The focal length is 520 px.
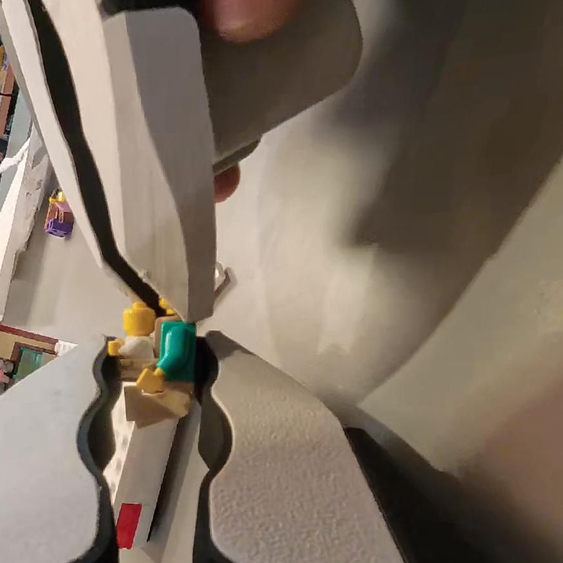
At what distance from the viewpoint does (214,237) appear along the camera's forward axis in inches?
4.15

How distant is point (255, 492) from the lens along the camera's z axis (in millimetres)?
78

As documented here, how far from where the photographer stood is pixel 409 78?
156mm

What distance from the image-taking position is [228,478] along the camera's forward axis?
7.9cm

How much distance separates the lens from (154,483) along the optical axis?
167 mm

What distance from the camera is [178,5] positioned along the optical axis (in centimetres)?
9.1

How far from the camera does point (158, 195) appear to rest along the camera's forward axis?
9.7 centimetres

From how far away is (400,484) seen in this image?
0.085 meters
